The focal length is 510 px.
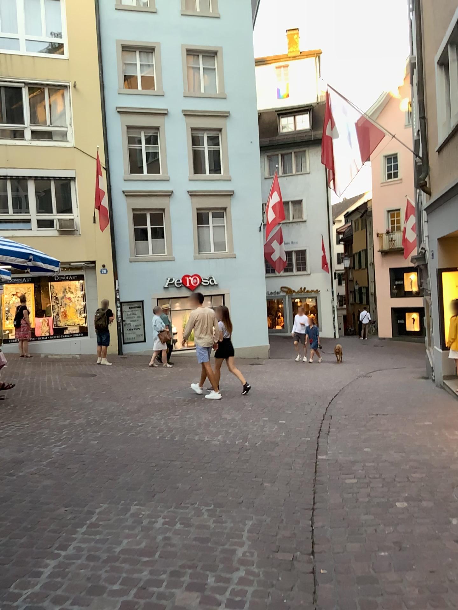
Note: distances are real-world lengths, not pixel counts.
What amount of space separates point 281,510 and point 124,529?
1.07m

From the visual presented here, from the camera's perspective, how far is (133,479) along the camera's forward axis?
13.2 feet

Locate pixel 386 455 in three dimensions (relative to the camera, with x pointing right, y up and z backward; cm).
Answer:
(144, -143, -462)

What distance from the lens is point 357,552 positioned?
285cm

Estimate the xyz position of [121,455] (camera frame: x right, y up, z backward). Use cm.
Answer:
(-97, -143, -463)

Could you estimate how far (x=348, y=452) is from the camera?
15.6ft

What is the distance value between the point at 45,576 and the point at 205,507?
1.19 meters

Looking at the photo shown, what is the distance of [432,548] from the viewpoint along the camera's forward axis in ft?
9.32

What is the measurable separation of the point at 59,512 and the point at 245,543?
50.5 inches

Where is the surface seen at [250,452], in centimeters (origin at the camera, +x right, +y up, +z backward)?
(21, -147, -481)

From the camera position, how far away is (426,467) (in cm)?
423

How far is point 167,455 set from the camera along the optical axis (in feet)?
15.3

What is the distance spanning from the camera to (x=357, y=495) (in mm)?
3691

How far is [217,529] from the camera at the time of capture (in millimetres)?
3160

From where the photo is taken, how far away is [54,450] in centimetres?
473
